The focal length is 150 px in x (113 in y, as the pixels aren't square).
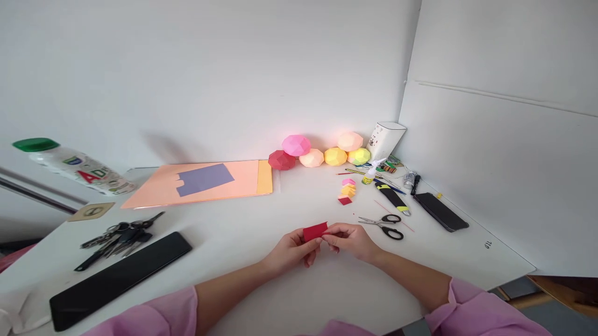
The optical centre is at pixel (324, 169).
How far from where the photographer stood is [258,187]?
46.8cm

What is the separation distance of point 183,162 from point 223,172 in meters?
0.154

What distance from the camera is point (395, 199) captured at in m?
0.474

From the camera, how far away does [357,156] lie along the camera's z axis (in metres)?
0.573

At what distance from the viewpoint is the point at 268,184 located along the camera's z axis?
480mm

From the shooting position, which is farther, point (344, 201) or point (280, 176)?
point (280, 176)

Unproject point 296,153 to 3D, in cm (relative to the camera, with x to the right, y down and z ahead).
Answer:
(-9.1, -6.9, 48.1)

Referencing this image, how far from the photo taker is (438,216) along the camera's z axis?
1.420ft

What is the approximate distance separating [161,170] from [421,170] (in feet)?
3.008

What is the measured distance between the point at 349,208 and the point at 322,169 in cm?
21.9

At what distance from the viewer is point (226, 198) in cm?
42.1

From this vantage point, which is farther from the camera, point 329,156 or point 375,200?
point 329,156

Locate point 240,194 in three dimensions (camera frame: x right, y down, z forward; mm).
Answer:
(-249, 94, 437)

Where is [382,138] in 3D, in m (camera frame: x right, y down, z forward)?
(0.209, -0.155, 0.547)

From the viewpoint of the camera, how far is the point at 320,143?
0.569 meters

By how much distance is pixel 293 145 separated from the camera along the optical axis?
18.32 inches

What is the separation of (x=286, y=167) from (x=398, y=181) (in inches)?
16.47

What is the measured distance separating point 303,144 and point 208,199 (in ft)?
1.106

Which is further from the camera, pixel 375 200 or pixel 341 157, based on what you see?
pixel 341 157

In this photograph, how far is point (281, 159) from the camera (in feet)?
1.620

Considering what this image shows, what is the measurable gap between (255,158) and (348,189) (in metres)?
0.387
